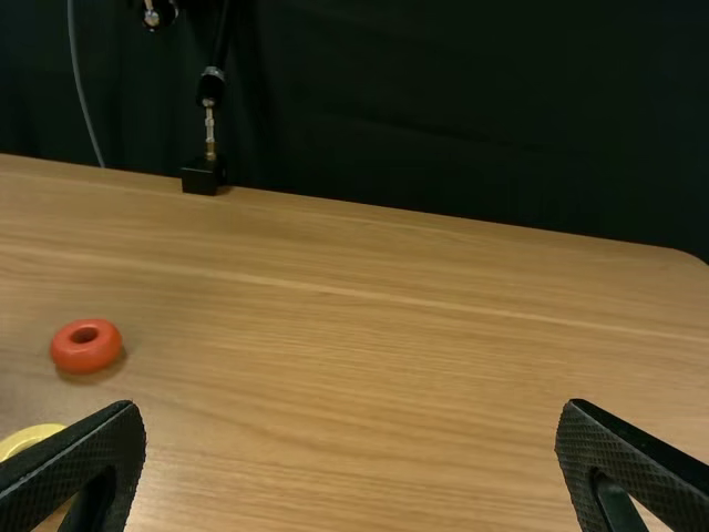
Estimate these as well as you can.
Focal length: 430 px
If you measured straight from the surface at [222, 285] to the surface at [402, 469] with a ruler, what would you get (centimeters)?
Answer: About 23.6 centimeters.
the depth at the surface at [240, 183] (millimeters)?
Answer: I'd estimate 737 millimeters.
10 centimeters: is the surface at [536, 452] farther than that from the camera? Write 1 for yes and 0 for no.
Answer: 1
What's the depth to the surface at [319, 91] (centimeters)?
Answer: About 64.9 centimeters.
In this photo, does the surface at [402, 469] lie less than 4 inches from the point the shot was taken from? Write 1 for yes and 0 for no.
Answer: 0
